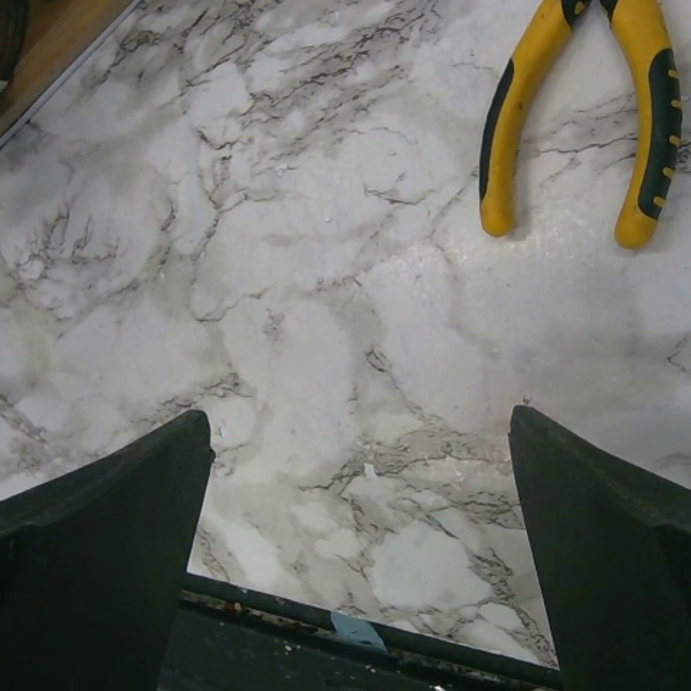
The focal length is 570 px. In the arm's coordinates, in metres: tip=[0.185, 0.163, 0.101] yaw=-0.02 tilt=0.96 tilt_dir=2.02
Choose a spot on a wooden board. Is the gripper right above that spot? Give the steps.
Wooden board: at (65, 28)
Going straight down, the gripper lands at: (486, 387)
Error right in the image ~ -0.249 m
Error up in the image ~ 0.200 m
Image right, in the arm's axes = (cos(yaw), sin(yaw)) = (cos(-0.02), sin(-0.02)) = (1.000, -0.020)
Image up, in the arm's axes = (-sin(yaw), cos(yaw)) = (0.020, 1.000)
Move = error right * image right + error up * image up = -0.249 * (1.000, -0.020) + 0.200 * (0.020, 1.000) = (-0.245, 0.205) m
New position = tip + move = (0.185, 0.163) + (-0.245, 0.205) = (-0.060, 0.368) m
Distance to move = sqrt((-0.245)**2 + 0.205**2) = 0.319 m
Lined up (within 0.02 m)? 0.319 >= 0.02, so no
